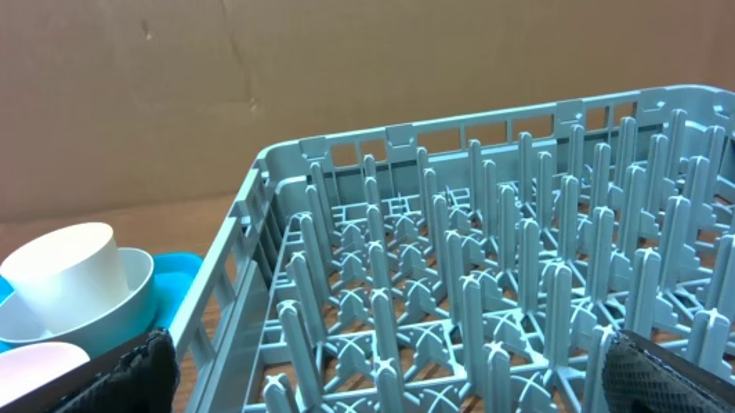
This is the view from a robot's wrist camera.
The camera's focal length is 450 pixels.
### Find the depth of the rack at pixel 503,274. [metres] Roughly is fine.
That's 0.39 metres.

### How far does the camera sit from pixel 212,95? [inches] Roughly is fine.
Somewhere near 23 inches.

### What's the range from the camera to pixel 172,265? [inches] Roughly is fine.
It's 19 inches away.

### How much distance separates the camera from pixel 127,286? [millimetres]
Its depth is about 413 millimetres.

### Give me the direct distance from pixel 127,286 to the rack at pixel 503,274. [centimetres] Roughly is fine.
Approximately 33 centimetres.

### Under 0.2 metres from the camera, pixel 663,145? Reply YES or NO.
NO

